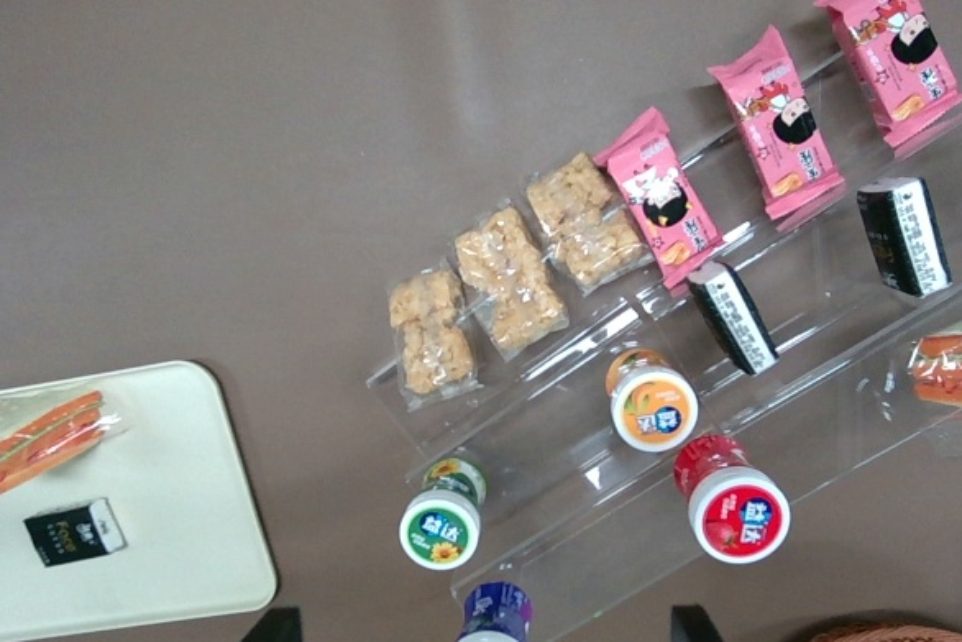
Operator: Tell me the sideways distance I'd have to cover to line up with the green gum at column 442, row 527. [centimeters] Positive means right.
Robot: -5.4
